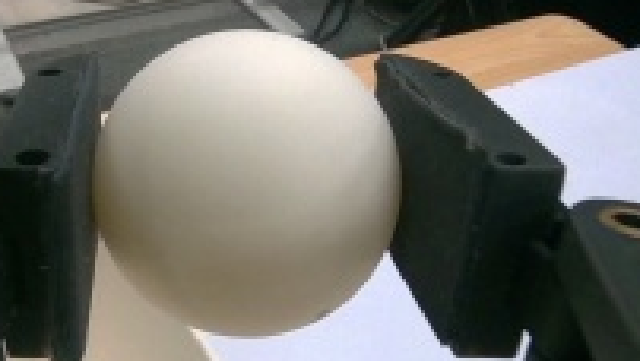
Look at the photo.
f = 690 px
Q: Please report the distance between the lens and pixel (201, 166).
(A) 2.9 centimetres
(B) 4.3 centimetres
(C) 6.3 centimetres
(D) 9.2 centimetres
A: (D)
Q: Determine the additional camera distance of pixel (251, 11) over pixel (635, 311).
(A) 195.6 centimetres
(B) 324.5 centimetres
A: (A)
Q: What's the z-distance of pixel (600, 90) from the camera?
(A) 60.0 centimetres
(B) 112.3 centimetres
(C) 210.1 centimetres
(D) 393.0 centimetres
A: (A)
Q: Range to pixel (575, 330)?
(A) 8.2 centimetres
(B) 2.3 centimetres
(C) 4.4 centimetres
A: (A)
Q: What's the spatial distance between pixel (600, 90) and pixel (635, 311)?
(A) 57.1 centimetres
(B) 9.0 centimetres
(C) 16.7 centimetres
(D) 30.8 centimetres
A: (A)
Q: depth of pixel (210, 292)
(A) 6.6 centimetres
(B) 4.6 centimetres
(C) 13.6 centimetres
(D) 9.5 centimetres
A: (D)
